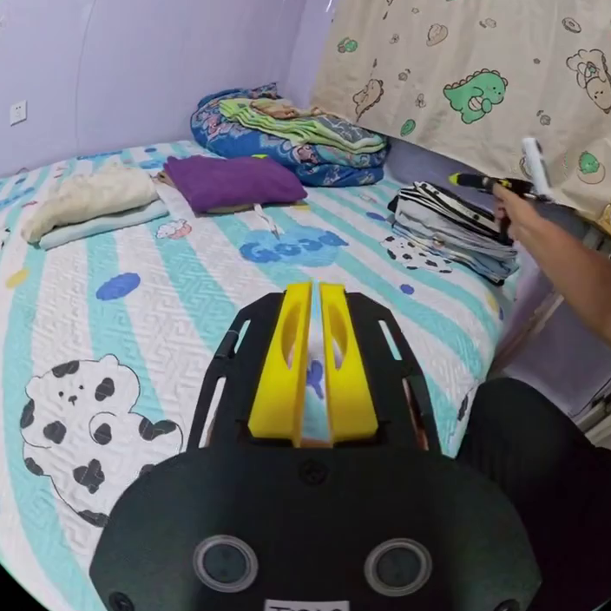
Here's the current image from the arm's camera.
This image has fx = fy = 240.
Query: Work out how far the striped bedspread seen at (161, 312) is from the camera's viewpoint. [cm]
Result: 34.7 centimetres
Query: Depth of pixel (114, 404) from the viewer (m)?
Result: 0.231 metres
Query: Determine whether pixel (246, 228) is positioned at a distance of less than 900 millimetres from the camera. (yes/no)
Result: yes
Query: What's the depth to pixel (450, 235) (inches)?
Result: 25.4 inches
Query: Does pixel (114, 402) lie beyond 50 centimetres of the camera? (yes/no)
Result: no
